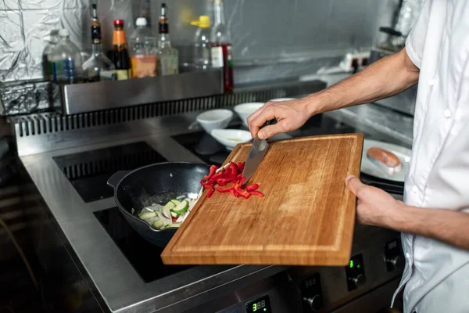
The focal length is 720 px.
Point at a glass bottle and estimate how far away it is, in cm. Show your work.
Position in the image: (98, 57)
Opposite edges: (93, 4), (100, 80)
Span in the image = √((100 - 93)² + (80 - 4)²) = 76 px
Real span ≈ 28.8 cm
Depth = focal length × real span / span in the image = 720 × 28.8 / 76 = 272.8 cm
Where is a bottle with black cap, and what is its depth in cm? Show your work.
Position in the image: (166, 48)
Opposite edges: (162, 4), (169, 74)
Span in the image = √((169 - 162)² + (74 - 4)²) = 70 px
Real span ≈ 28.2 cm
Depth = focal length × real span / span in the image = 720 × 28.2 / 70 = 290.1 cm
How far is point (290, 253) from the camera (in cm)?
176.0
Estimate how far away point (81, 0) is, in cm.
271.1
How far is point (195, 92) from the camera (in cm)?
292.2
